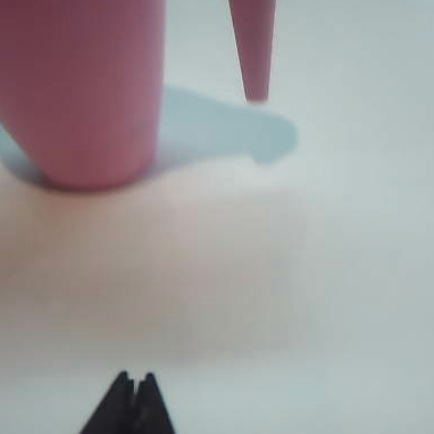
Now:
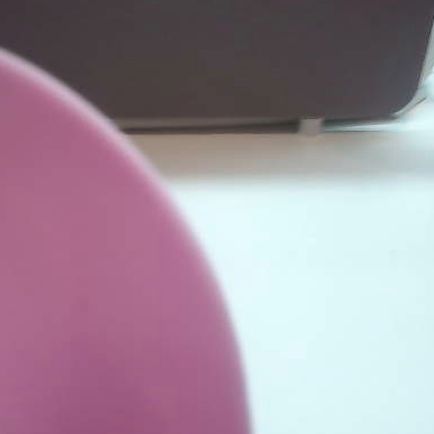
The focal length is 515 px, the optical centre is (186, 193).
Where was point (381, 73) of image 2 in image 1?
out of view
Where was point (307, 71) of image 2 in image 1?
out of view
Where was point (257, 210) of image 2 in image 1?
out of view
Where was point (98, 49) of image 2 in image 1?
out of view
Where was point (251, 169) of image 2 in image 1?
out of view
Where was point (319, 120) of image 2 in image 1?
out of view
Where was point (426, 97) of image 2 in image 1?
out of view
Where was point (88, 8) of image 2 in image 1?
out of view
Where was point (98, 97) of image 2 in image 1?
out of view
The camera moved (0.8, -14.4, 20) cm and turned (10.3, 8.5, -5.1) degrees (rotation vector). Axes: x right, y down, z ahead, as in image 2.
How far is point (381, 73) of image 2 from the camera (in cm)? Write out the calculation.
In image 1: out of view, so can't triangulate
Depth: about 53.3 cm
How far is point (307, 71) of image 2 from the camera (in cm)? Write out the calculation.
In image 1: out of view, so can't triangulate
Depth: about 52.7 cm
